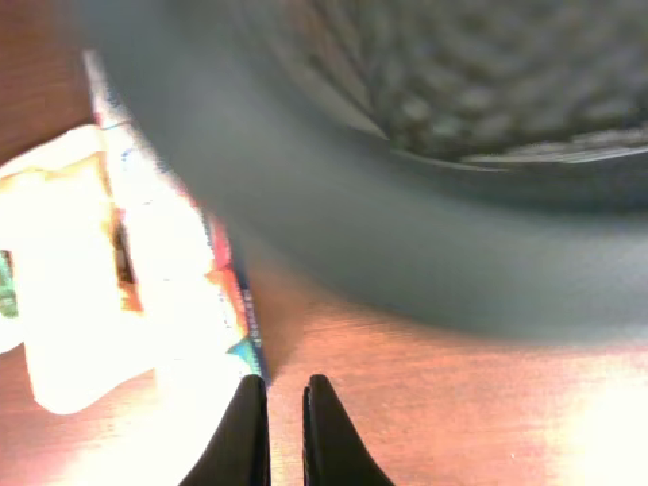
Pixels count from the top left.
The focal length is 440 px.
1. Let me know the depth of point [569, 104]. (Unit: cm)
Roughly 28.0 cm from the viewpoint.
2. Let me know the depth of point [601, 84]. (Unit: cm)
Roughly 27.6 cm from the viewpoint.
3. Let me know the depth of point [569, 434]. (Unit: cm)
Roughly 31.9 cm from the viewpoint.
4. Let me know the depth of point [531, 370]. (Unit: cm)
Roughly 31.9 cm from the viewpoint.
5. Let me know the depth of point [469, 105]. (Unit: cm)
Roughly 28.9 cm from the viewpoint.
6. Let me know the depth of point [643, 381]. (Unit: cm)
Roughly 30.9 cm from the viewpoint.
